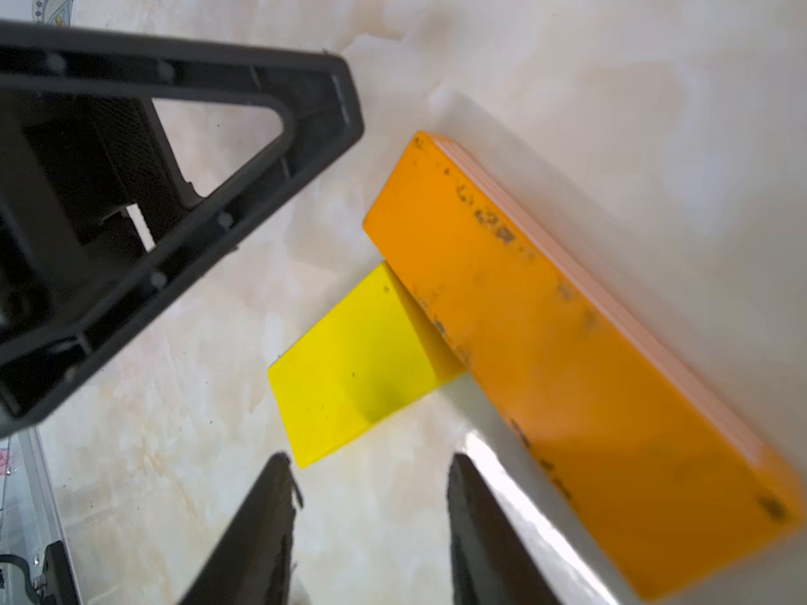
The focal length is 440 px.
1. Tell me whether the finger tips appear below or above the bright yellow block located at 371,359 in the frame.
below
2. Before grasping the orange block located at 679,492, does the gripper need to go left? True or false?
false
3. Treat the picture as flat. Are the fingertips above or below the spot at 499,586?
above
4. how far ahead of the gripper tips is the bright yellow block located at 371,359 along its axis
22 mm
